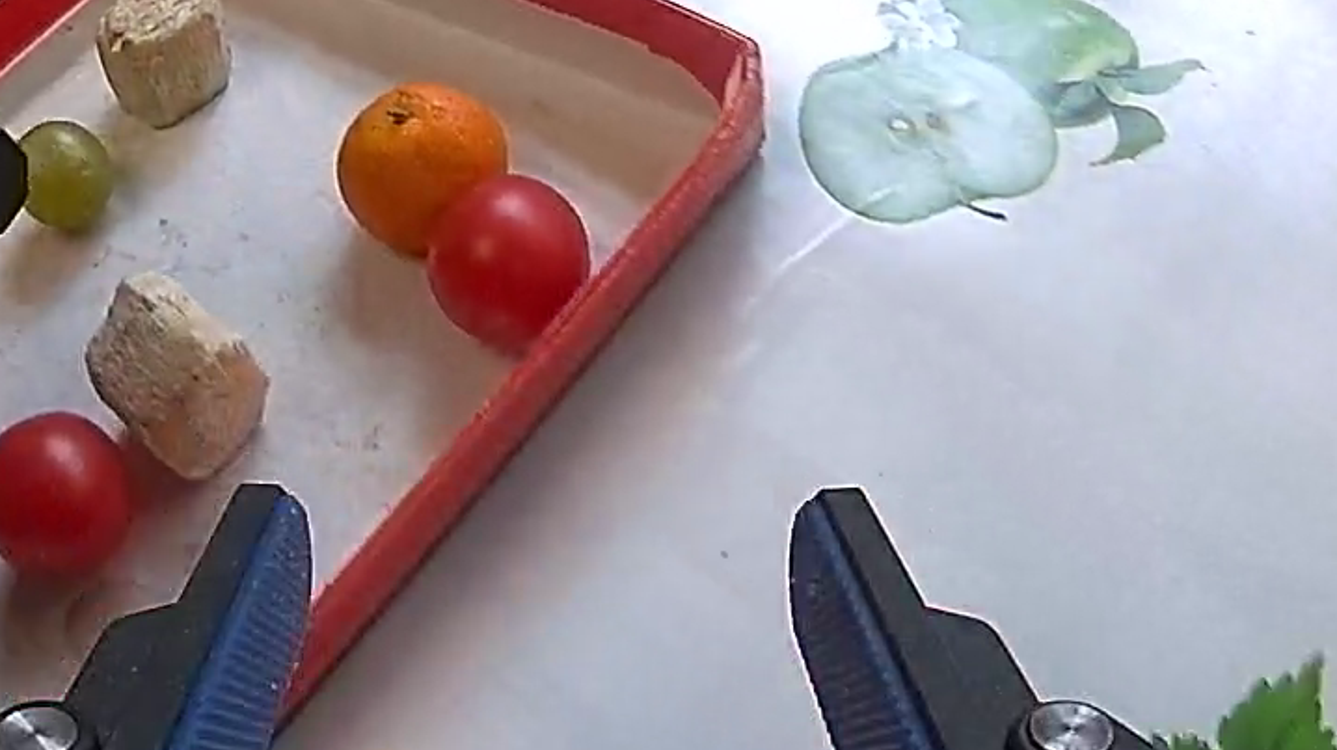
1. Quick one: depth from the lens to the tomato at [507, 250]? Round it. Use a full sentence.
The depth of the tomato at [507, 250] is 0.21 meters.
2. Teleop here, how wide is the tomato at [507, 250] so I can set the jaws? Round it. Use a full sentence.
Side to side, the width of the tomato at [507, 250] is about 0.03 meters.
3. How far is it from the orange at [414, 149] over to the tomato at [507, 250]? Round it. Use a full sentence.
The actual distance between the orange at [414, 149] and the tomato at [507, 250] is close to 0.03 meters.
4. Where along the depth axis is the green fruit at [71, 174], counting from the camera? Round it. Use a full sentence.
The green fruit at [71, 174] lies at roughly 0.26 meters from the camera.
